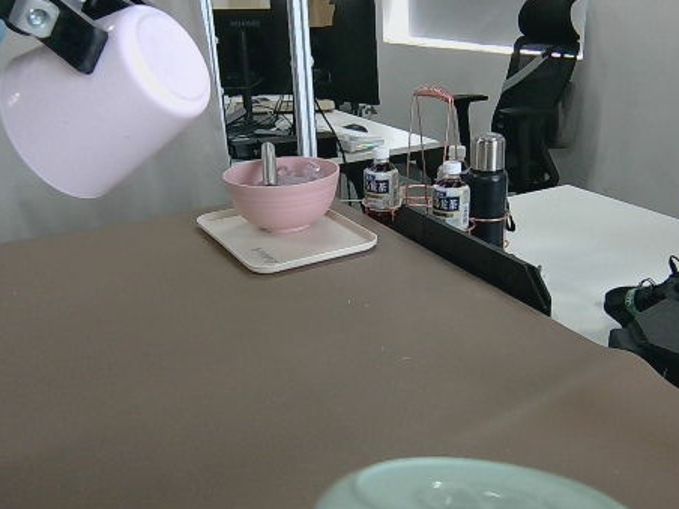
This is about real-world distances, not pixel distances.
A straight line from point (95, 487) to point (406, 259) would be 58.2 centimeters long.
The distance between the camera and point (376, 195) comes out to 125.6 centimeters.
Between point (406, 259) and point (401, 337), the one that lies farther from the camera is point (406, 259).
